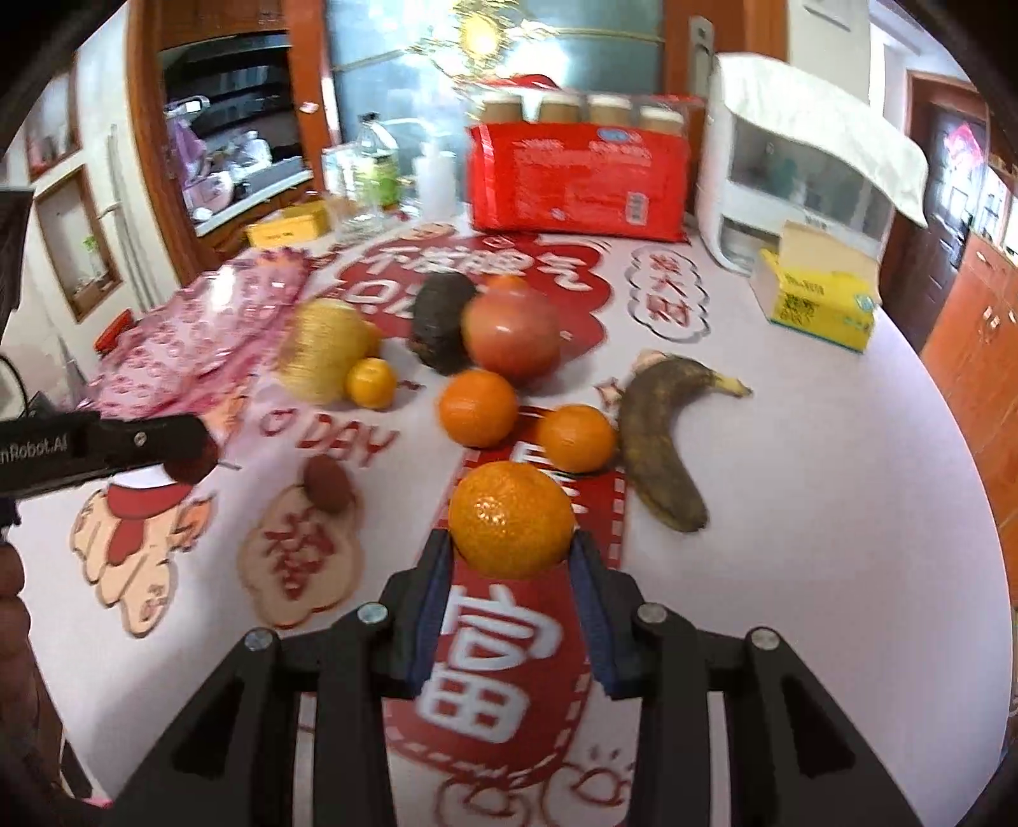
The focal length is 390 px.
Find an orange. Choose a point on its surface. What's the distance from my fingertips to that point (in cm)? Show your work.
Where the fingertips would meet: at (513, 545), depth ≈ 12.9 cm
Orange: at (510, 515), depth ≈ 10.7 cm
Ahead = object depth − fingertip depth = 10.7 − 12.9 = -2.2 cm
Right of the fingertips ≈ -0.1 cm
Down from the fingertips ≈ -1.5 cm
Total distance = √(ahead² + right² + down²) = √((-2.2)² + (-0.1)² + (-1.5)²) = 2.7 cm
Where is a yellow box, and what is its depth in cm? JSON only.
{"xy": [302, 222], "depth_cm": 51.9}
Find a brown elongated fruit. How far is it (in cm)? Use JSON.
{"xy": [662, 389], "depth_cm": 21.6}
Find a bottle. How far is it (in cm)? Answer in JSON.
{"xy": [376, 147], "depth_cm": 49.1}
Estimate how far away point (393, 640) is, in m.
0.069
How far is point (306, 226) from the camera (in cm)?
52.4
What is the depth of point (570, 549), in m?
0.112
